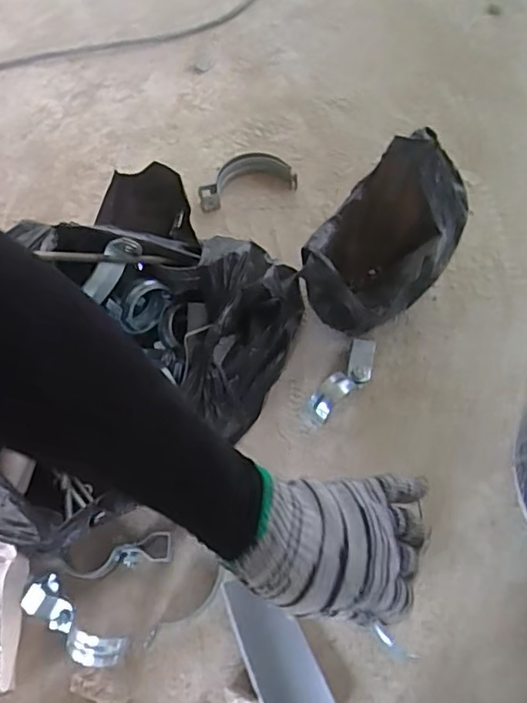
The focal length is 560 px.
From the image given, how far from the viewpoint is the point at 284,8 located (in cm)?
87.8

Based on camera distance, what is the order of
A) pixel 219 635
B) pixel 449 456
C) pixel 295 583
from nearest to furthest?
1. pixel 295 583
2. pixel 219 635
3. pixel 449 456

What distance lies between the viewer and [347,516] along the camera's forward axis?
1.300 feet

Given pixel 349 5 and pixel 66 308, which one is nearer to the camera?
pixel 66 308

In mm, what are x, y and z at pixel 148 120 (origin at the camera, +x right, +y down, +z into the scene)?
(-163, -327, 787)

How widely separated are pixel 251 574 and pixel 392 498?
12.6 centimetres

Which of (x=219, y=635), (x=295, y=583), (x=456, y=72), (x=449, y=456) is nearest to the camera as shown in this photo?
(x=295, y=583)

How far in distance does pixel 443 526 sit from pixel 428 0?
2.583ft

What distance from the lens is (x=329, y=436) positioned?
1.806ft

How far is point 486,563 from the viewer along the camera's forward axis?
0.493 m

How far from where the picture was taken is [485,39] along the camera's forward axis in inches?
33.14

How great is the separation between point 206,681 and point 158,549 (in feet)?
0.368

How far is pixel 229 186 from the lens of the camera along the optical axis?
2.329ft

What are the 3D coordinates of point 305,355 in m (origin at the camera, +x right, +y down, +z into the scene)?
(0.046, 0.005, 0.603)

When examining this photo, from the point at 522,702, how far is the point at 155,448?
36.7 cm

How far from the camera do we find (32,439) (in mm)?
299

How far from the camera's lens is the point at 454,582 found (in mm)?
487

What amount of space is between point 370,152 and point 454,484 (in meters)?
0.447

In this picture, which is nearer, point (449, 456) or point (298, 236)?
point (449, 456)

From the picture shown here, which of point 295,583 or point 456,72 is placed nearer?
point 295,583

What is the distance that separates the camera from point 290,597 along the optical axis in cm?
38.0

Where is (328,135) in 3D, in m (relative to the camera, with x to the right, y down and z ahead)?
(0.090, -0.300, 0.770)

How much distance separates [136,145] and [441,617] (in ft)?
2.207
